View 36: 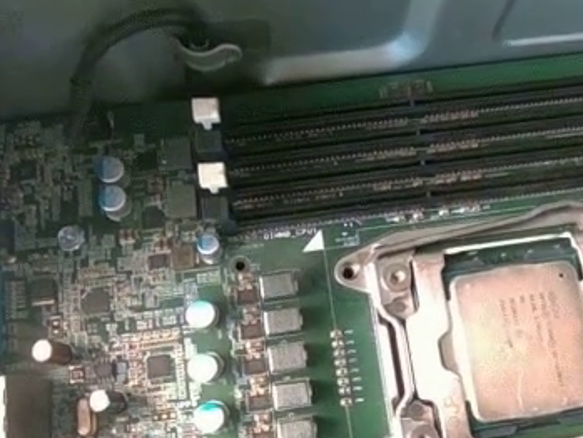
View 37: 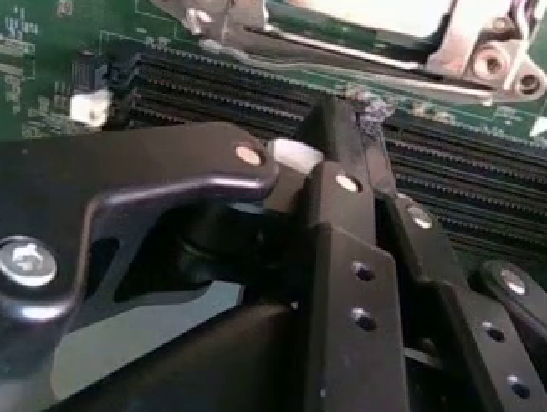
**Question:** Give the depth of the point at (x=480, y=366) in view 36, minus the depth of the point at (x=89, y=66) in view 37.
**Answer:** 1.0in

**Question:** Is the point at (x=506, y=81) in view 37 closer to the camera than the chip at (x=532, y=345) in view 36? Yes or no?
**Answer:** Yes

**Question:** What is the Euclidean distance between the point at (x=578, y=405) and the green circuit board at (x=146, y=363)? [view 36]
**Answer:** 4.9in

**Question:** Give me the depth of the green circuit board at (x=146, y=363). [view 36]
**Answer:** 7.6in

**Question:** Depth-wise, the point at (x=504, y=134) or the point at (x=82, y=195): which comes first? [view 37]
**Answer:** The point at (x=82, y=195)

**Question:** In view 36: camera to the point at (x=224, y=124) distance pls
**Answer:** 8.2in

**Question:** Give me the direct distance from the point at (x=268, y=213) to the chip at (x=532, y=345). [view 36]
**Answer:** 3.4in

